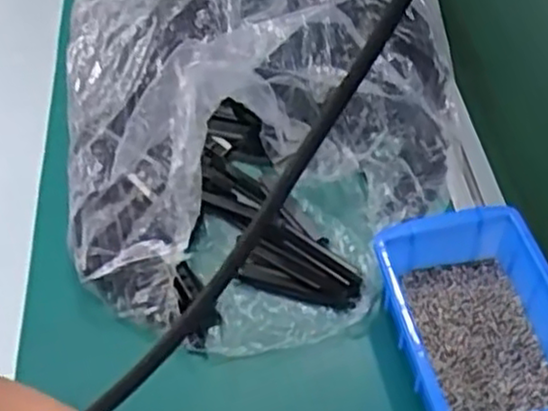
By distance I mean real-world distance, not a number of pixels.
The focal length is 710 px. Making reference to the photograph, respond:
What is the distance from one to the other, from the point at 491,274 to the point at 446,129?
0.129m

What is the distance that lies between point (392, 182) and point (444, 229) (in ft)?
0.228

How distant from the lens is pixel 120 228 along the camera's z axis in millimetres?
477

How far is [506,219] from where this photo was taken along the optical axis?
0.440 metres

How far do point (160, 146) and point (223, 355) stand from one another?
156 mm

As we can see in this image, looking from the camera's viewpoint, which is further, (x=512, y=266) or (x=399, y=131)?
(x=399, y=131)

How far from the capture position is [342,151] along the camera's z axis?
0.509 m

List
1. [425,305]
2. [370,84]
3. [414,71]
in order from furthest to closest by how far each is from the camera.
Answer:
1. [414,71]
2. [370,84]
3. [425,305]

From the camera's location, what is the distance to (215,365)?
444 mm

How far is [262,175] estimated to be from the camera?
54.8 centimetres

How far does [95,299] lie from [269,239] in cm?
11.6

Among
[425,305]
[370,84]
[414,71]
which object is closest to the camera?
[425,305]

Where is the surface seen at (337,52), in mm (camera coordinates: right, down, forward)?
(45, -107, 495)

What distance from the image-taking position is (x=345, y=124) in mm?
496

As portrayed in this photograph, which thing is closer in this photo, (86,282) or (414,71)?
(86,282)

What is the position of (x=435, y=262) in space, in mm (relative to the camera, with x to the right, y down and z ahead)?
(106, 38, 457)

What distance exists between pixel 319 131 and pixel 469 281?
260 mm

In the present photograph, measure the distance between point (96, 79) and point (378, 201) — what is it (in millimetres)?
234

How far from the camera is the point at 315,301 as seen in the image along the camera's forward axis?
462mm

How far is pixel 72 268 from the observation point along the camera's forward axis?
1.545ft

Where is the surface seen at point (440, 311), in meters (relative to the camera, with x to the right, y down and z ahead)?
(0.103, 0.066, 0.432)

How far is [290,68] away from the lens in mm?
490

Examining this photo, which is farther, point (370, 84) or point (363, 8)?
point (363, 8)
